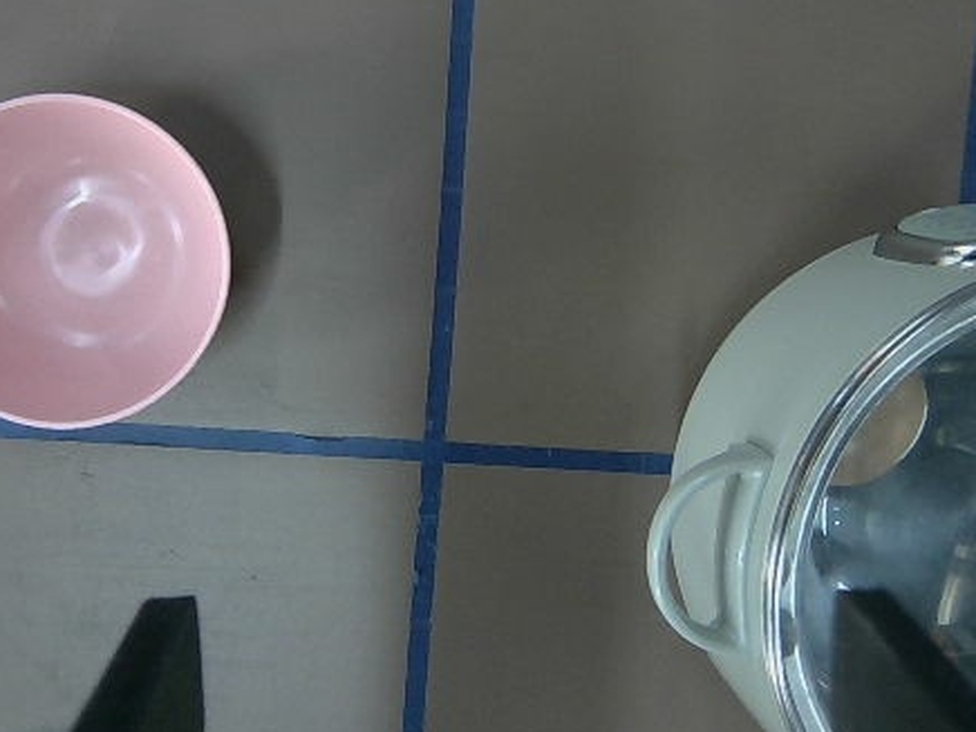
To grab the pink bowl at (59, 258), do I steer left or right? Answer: Left.
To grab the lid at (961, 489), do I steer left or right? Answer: Right.
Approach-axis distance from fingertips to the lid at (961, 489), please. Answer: 27.8 centimeters.
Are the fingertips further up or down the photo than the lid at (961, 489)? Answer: Down.
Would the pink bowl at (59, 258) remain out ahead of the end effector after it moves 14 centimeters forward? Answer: Yes.
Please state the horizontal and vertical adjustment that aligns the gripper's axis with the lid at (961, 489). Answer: Right: 21.8 centimeters and down: 7.7 centimeters.
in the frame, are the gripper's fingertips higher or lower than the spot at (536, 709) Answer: Higher.
